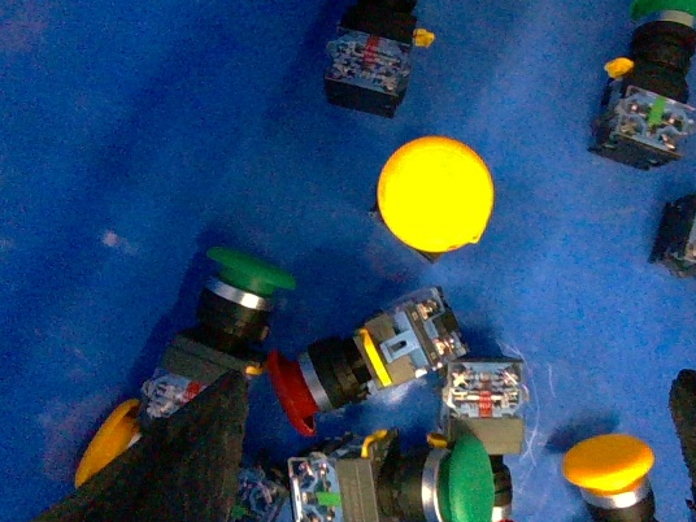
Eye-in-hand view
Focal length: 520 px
Estimate the distance from the camera to the red button. A rough figure will do.
Answer:
0.19 meters
I want the one farther from the camera, the orange cap located at (608,464) or the yellow cap located at (436,194).
Answer:
The orange cap
With the gripper opened to 0.017 meters, will the yellow cap located at (436,194) fit between the fingers?
Answer:
No
